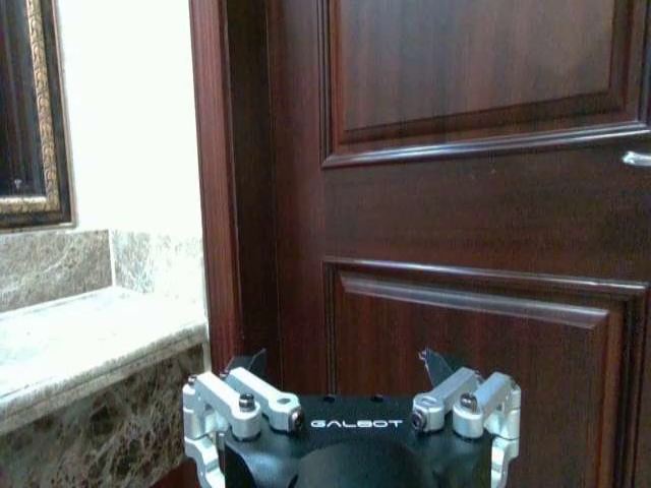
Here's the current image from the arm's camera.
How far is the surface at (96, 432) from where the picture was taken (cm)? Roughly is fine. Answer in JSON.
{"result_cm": 50}

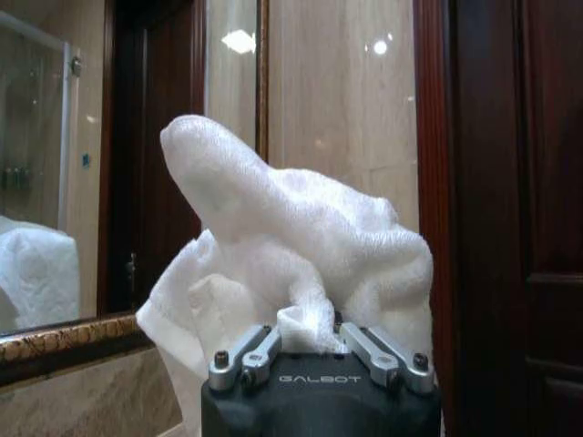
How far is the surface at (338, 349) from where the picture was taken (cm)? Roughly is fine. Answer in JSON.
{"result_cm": 18}

